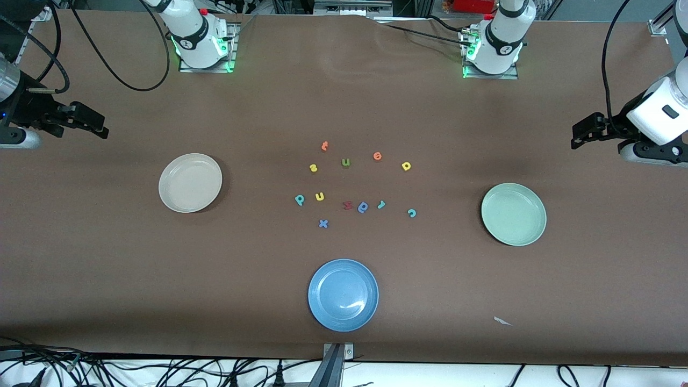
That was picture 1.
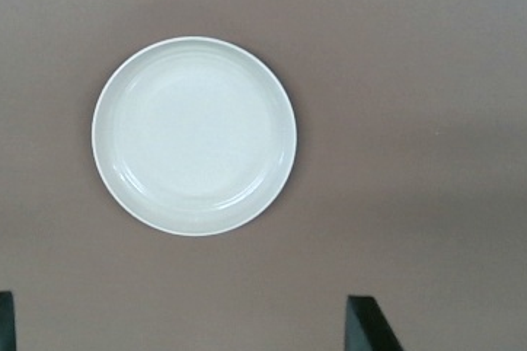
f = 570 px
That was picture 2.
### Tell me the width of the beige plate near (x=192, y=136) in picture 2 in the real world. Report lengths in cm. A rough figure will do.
20 centimetres

